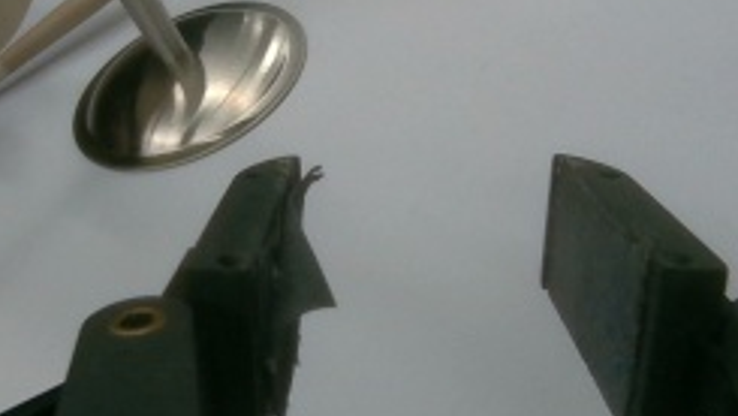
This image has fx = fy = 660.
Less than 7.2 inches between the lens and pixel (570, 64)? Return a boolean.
false
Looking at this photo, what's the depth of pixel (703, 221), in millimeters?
~245 millimeters
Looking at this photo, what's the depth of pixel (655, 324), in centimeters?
~7.3 centimeters
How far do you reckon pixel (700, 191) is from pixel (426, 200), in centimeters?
~10.9 centimeters
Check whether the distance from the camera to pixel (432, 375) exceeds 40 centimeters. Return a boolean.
false
